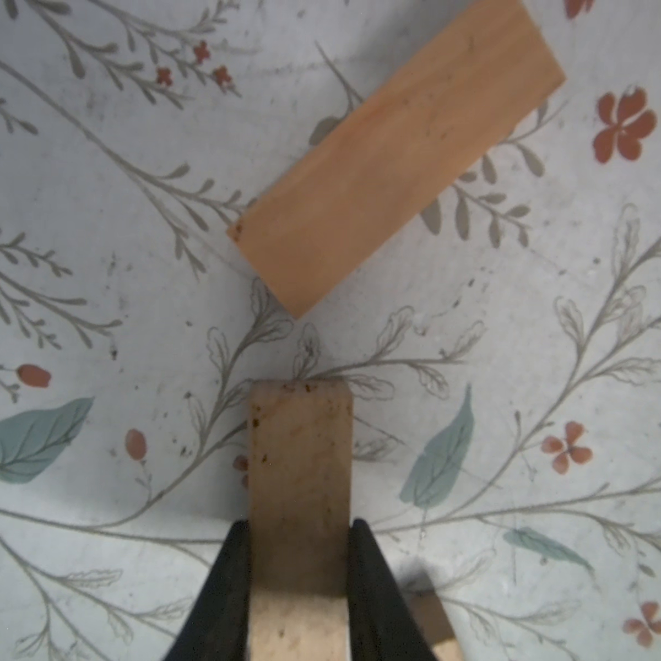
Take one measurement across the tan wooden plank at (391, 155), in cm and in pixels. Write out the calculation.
Actual size ≈ 7.5 cm
Opposite edges: (258, 273), (536, 28)
Apparent size = √((536 - 258)² + (273 - 28)²) = 371 px
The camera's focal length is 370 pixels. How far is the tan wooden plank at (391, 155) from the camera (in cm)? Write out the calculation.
Depth = focal length · actual size / apparent size = 370 · 7.5 / 371 = 7.5 cm
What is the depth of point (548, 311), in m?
0.097
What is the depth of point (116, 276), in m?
0.092
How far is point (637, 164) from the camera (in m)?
0.092
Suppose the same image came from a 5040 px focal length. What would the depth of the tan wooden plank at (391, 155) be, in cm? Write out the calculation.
Depth = focal length · actual size / apparent size = 5040 · 7.5 / 371 = 101.9 cm
